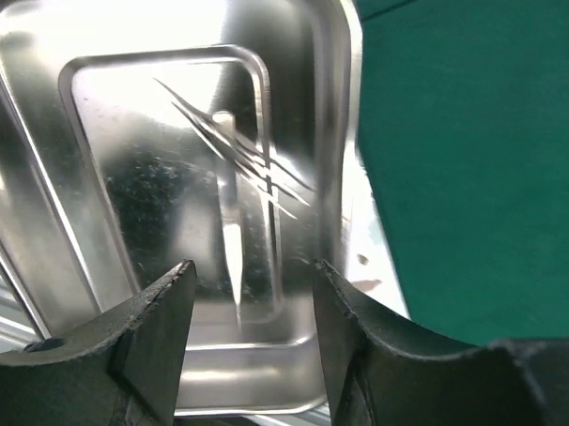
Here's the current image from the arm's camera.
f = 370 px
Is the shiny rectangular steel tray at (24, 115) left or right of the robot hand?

Easy: left.

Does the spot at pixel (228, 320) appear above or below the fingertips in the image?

In the image, the spot at pixel (228, 320) is below the fingertips.

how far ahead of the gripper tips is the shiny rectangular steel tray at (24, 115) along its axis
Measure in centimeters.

6.5 cm.

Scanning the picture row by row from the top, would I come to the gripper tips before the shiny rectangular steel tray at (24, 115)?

No.

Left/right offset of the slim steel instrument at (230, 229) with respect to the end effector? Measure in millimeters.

About 16 mm left.

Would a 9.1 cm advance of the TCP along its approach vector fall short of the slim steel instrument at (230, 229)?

no

